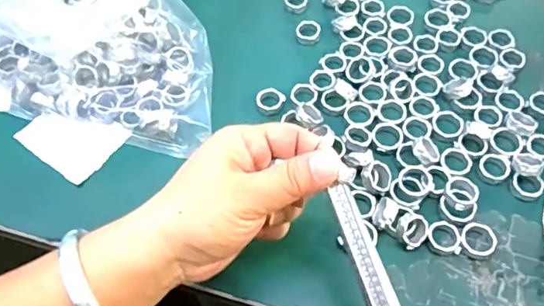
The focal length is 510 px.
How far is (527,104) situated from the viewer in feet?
1.245

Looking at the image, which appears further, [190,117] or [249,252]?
[190,117]

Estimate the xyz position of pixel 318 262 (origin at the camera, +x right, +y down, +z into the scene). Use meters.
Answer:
(0.032, 0.074, 0.342)

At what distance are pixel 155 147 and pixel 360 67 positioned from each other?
17.2 cm

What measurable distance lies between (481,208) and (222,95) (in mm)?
203

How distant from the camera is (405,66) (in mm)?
394

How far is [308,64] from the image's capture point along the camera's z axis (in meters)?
0.413

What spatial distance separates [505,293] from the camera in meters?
0.312

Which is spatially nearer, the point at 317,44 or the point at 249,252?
the point at 249,252

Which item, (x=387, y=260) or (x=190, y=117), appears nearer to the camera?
(x=387, y=260)

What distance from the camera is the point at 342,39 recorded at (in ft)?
1.377

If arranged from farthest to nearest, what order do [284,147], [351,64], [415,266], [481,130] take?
[351,64] > [481,130] > [415,266] > [284,147]

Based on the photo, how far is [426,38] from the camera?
0.416m

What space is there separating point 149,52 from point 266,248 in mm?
179

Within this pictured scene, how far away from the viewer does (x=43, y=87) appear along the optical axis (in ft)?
1.238

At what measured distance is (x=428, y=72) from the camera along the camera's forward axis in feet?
1.296

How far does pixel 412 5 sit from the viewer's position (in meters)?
0.438

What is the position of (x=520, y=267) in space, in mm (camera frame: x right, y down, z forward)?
(159, 73, 321)

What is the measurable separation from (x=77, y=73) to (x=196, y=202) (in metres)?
0.185

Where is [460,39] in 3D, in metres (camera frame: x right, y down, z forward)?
(0.156, -0.093, 0.415)

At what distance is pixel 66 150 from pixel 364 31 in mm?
254

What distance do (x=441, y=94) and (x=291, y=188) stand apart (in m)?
0.188

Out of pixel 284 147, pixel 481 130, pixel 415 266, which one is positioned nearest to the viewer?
pixel 284 147
